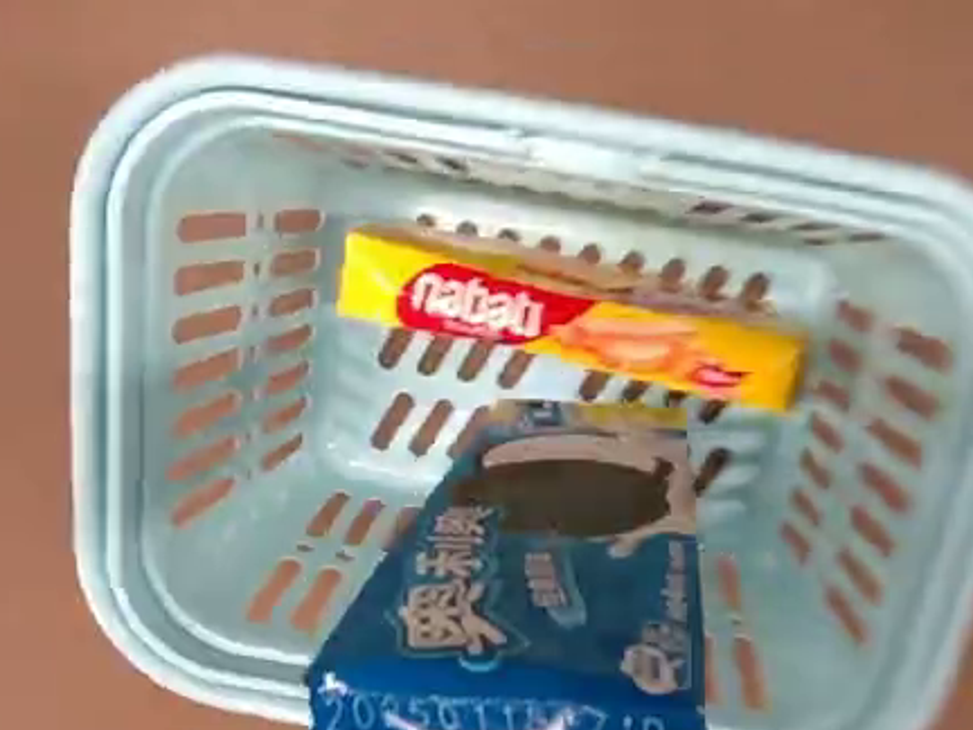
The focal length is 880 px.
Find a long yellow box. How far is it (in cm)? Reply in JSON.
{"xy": [602, 318], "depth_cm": 36.2}
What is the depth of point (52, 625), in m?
0.540
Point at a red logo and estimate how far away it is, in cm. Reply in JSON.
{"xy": [453, 298], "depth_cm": 36.4}
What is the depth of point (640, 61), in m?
0.424
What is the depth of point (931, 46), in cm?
41.4
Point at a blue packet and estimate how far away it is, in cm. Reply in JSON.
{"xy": [507, 726], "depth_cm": 11.6}
